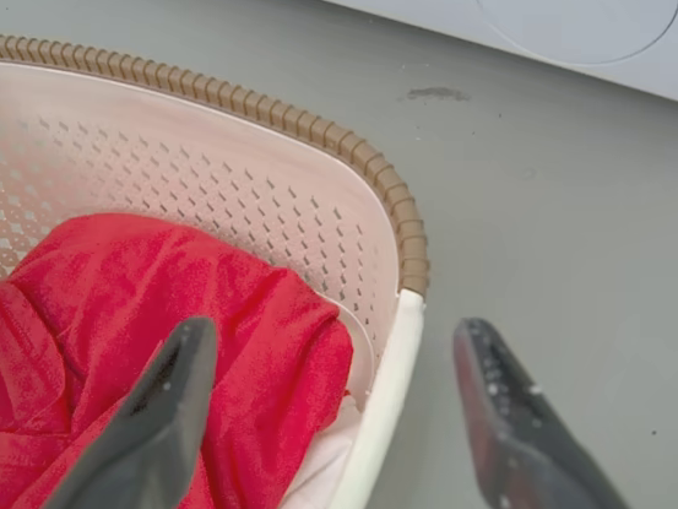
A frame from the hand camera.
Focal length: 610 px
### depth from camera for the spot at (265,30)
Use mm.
Approx. 505 mm

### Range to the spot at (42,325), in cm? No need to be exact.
Approx. 36 cm

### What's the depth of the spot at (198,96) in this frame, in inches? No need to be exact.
Approx. 11 in

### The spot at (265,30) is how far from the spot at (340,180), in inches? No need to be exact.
Approx. 11 in

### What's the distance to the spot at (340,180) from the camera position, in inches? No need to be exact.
Approx. 11 in

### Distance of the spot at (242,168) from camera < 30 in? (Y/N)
Y

